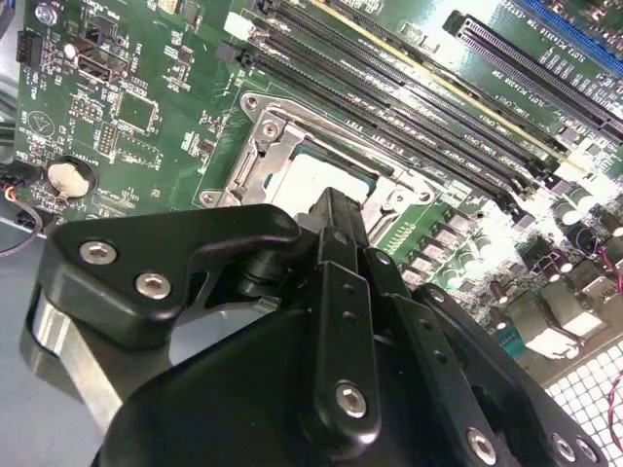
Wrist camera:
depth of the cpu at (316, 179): 184 millimeters
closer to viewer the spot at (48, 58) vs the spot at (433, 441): the spot at (433, 441)
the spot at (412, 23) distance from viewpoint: 151 millimeters
